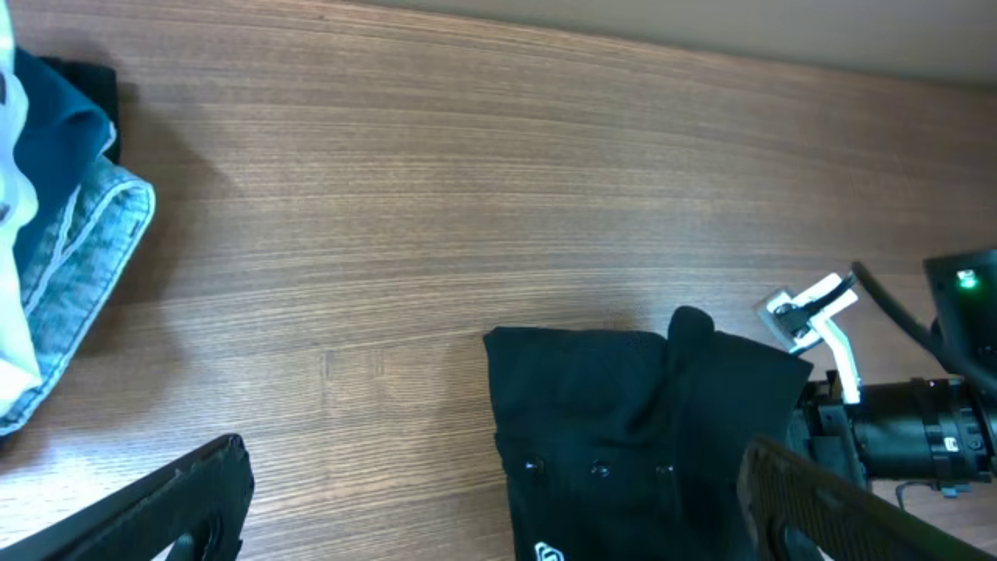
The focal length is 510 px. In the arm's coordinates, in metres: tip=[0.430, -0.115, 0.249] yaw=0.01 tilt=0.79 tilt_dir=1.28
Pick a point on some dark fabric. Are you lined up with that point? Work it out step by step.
Dark fabric: at (67, 125)
Where the gripper would land if lowered vertically: (383, 438)
Offset right in the image ~ -0.172 m
Offset up in the image ~ 0.147 m
Image right, in the arm's axes = (cos(yaw), sin(yaw)) = (cos(0.01), sin(0.01)) = (1.000, 0.010)
Image up, in the arm's axes = (-sin(yaw), cos(yaw)) = (-0.010, 1.000)
Move = offset right * image right + offset up * image up = -0.172 * (1.000, 0.010) + 0.147 * (-0.010, 1.000) = (-0.173, 0.145) m
New position = tip + move = (0.430, -0.115) + (-0.173, 0.145) = (0.257, 0.030) m
Distance to move = sqrt((-0.173)**2 + 0.145**2) = 0.226 m
Lined up (within 0.02 m)? 0.226 >= 0.02, so no
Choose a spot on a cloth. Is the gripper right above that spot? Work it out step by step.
Cloth: at (631, 410)
Where the gripper would land if lowered vertically: (383, 438)
Offset right in the image ~ 0.143 m
Offset up in the image ~ 0.020 m
Image right, in the arm's axes = (cos(yaw), sin(yaw)) = (cos(0.01), sin(0.01)) = (1.000, 0.010)
Image up, in the arm's axes = (-sin(yaw), cos(yaw)) = (-0.010, 1.000)
Move = offset right * image right + offset up * image up = 0.143 * (1.000, 0.010) + 0.020 * (-0.010, 1.000) = (0.143, 0.021) m
New position = tip + move = (0.430, -0.115) + (0.143, 0.021) = (0.573, -0.094) m
Distance to move = sqrt(0.143**2 + 0.021**2) = 0.145 m
Lined up (within 0.02 m)? 0.145 >= 0.02, so no
